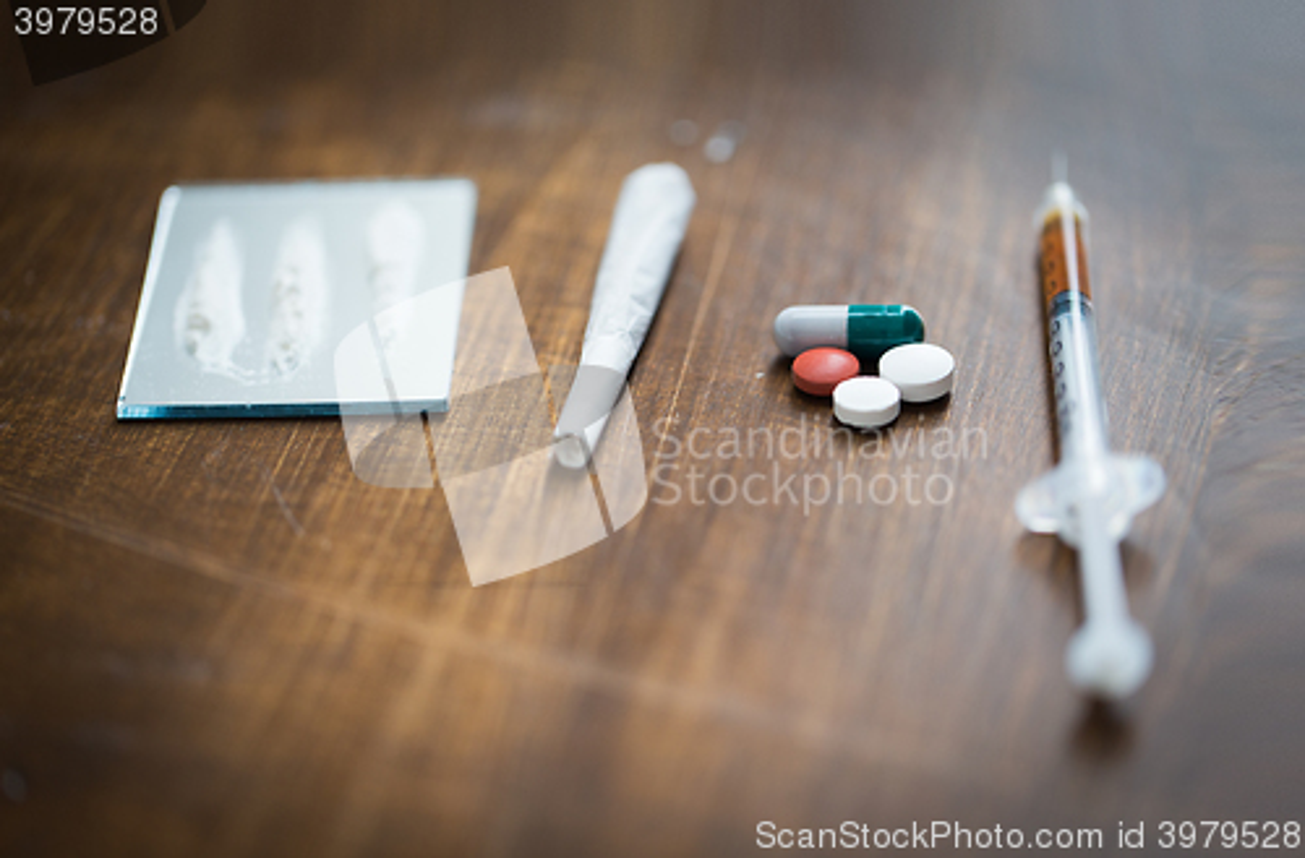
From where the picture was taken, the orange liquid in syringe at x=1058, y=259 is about 23 centimeters away.
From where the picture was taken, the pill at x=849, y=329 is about 22 centimeters away.
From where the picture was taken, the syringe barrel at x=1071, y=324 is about 22 centimeters away.
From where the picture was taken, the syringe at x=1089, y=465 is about 20 centimeters away.
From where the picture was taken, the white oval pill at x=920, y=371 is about 22 centimeters away.
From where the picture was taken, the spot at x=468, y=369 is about 23 centimeters away.
